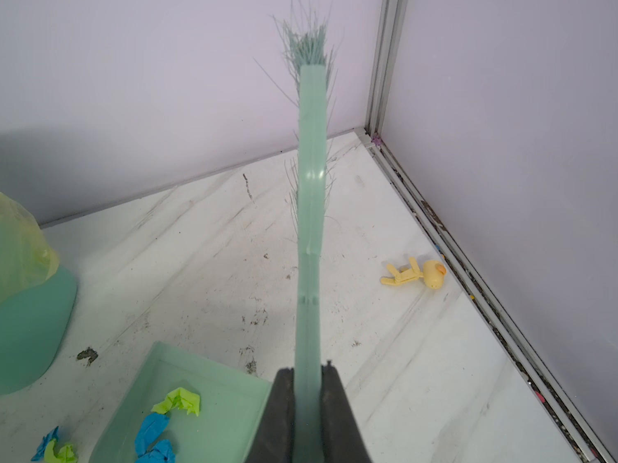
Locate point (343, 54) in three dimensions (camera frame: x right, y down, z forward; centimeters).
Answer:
(6.7, -32.5, 53.5)

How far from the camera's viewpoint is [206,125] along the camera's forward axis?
0.54 m

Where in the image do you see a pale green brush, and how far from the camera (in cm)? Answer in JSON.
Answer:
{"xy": [311, 198], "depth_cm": 9.8}

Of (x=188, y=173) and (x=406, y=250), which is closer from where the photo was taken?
(x=406, y=250)

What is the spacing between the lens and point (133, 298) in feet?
1.53

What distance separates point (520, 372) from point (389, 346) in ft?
0.58

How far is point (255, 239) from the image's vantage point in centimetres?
51.6

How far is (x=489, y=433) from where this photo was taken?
36.0cm

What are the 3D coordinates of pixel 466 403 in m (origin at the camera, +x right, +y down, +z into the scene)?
(0.208, 0.212, 0.378)

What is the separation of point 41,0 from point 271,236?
42.8 centimetres

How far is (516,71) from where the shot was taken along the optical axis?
0.34 m

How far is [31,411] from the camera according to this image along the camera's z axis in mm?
387

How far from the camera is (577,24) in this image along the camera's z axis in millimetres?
277

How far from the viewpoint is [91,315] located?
45.3 cm

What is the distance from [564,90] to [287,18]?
0.40 metres

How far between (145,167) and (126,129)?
0.278ft

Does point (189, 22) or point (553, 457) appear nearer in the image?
point (553, 457)

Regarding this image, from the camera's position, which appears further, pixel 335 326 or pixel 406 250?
pixel 406 250
